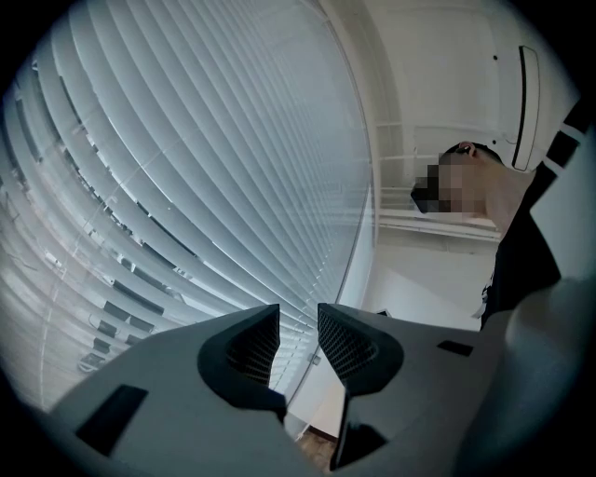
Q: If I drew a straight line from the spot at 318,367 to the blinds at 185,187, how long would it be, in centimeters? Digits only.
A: 58
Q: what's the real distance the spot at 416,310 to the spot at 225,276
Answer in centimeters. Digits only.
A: 177
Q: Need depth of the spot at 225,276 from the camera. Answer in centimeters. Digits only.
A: 16
